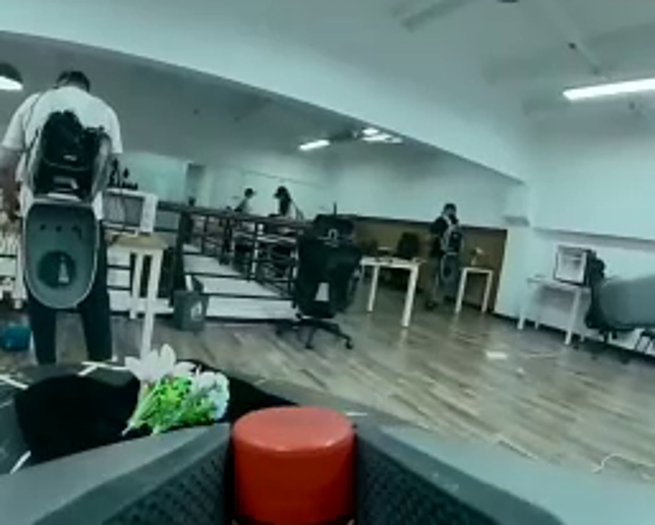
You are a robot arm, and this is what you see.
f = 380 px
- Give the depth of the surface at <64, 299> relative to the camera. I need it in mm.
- It's about 1340 mm away.
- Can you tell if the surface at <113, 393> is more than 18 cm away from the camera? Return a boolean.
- True
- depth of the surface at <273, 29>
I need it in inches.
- Somewhere near 119.7 in.
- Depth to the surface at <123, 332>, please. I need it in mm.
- 2478 mm from the camera.
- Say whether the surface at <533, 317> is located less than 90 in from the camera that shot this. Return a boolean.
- False
